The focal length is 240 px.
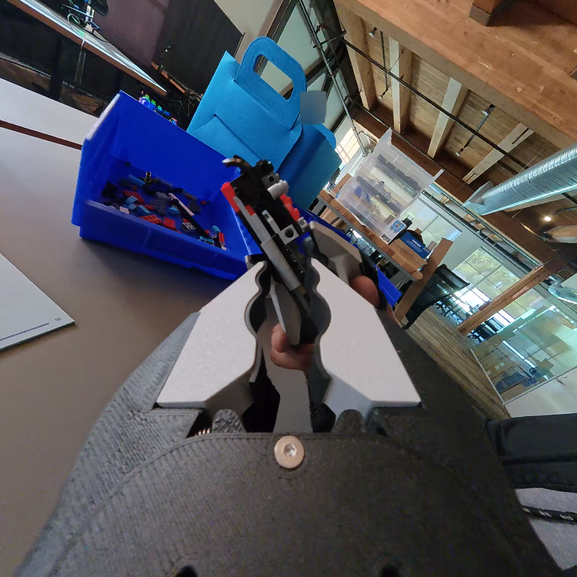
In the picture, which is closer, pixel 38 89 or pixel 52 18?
pixel 52 18

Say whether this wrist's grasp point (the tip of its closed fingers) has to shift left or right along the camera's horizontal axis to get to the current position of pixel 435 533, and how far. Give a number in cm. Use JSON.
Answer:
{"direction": "right", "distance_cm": 2.4}

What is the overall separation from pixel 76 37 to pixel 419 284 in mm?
2504

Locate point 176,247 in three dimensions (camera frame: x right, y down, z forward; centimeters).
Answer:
(-13.1, -4.8, 28.4)

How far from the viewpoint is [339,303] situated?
0.099 meters

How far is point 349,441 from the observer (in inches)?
2.04

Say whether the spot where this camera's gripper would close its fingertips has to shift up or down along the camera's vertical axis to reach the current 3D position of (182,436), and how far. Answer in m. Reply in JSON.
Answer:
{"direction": "down", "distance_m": 0.051}

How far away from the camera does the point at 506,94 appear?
266.8 cm

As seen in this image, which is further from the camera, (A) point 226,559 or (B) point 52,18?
(B) point 52,18

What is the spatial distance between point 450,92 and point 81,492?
572.3 cm

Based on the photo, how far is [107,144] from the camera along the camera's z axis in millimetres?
308

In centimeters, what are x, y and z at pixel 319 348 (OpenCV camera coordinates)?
(1.0, 2.0, 7.9)

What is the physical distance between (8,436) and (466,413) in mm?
215

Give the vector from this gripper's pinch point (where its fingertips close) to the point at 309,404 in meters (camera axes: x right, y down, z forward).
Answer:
(0.025, 0.154, 0.136)

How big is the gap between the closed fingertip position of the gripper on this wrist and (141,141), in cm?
44.8

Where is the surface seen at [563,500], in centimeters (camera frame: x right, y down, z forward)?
(21.3, 16.4, 18.8)

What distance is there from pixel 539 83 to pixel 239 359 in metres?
4.234

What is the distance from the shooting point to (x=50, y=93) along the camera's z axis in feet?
7.115

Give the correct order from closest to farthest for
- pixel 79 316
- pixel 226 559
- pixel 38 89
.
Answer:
pixel 226 559 < pixel 79 316 < pixel 38 89

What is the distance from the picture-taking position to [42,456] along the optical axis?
0.134 metres

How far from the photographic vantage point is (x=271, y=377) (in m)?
0.283

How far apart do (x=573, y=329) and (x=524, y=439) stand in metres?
6.543

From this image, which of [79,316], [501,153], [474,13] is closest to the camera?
[79,316]

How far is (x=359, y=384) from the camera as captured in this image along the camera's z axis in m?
0.068

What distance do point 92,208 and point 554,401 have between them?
5714 mm

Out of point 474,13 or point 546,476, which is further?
point 474,13

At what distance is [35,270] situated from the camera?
204 mm
